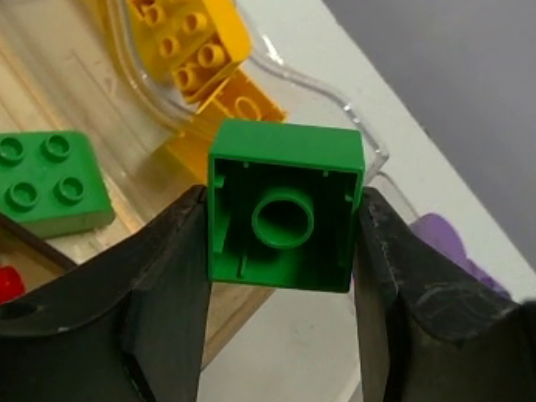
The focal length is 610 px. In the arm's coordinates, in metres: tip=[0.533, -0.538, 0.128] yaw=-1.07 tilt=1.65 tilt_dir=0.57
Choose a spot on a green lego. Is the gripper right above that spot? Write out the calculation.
Green lego: at (283, 196)
Going straight down, the gripper lands at: (283, 201)
Gap right in the picture ≈ -0.010 m
Gap up in the picture ≈ -0.013 m
Picture right, in the arm's axes = (cos(yaw), sin(yaw)) = (cos(-1.07), sin(-1.07)) = (0.480, -0.877)
Picture up, in the arm's axes = (-sin(yaw), cos(yaw)) = (0.877, 0.480)
Move = gap right · picture right + gap up · picture up = -0.010 · (0.480, -0.877) + (-0.013) · (0.877, 0.480) = (-0.016, 0.003) m
New position = tip + move = (0.533, -0.538) + (-0.016, 0.003) = (0.517, -0.535) m
Distance to move = √((-0.016)² + 0.003²) = 0.016 m
Lined up (within 0.02 m)? 0.016 < 0.02, so yes
